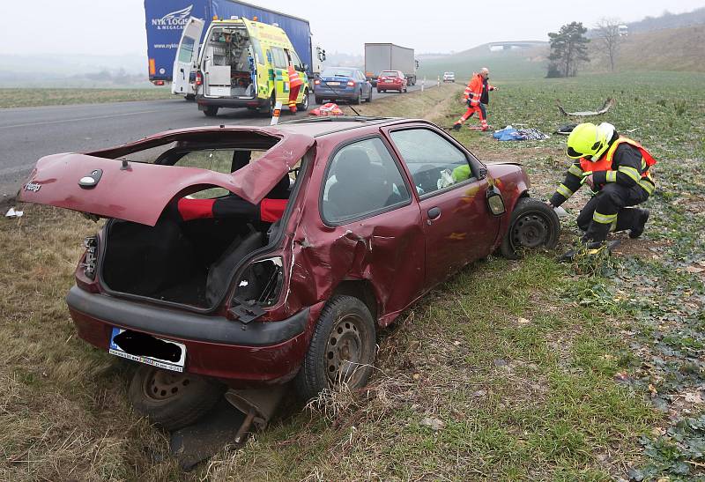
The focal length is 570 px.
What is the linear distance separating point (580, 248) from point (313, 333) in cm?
320

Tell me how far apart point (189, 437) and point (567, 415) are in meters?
2.14

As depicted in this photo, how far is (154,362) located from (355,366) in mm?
1110

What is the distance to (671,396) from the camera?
122 inches

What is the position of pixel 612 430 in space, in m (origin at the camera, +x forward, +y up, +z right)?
(2.84, -0.94, 1.29)

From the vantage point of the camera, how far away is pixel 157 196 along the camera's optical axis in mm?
2715

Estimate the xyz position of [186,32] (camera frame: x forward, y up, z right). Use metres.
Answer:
(16.09, 5.90, -4.69)

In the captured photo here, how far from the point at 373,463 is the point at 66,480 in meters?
1.51

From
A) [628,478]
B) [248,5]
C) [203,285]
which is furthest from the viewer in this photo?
[248,5]

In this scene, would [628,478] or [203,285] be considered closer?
[628,478]

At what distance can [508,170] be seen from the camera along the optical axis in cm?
518

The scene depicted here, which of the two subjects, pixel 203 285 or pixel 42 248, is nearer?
pixel 203 285

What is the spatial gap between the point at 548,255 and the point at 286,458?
3343 mm

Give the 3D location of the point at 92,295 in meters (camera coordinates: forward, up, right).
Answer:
(3.31, -0.32, -1.51)

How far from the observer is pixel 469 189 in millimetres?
4477

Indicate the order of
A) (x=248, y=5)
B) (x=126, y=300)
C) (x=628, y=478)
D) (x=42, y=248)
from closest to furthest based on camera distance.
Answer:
(x=628, y=478) < (x=126, y=300) < (x=42, y=248) < (x=248, y=5)

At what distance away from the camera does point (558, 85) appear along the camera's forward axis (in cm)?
5291

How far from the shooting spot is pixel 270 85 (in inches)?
614

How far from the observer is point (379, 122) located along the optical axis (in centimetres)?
415

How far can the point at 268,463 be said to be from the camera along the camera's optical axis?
9.45 ft

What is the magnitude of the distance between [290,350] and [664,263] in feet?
12.6

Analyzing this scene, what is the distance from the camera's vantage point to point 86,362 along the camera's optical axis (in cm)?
380

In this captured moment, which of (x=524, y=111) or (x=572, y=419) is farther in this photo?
(x=524, y=111)
